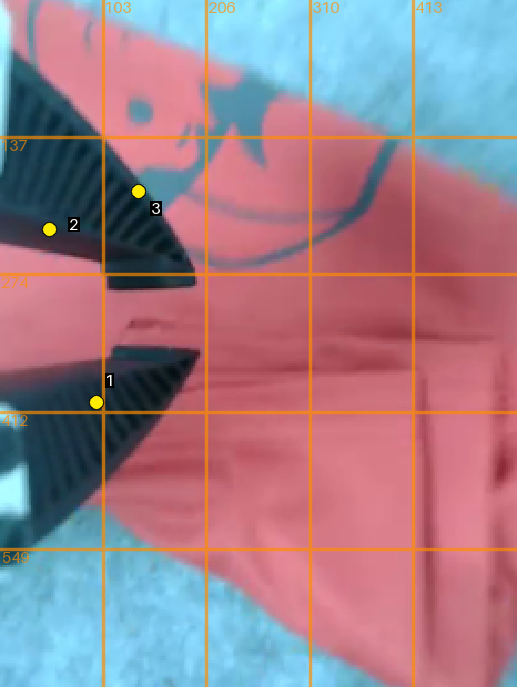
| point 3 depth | 10.9 centimeters. |
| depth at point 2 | 9.4 centimeters. |
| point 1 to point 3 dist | 4.1 centimeters. |
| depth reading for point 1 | 9.8 centimeters. |
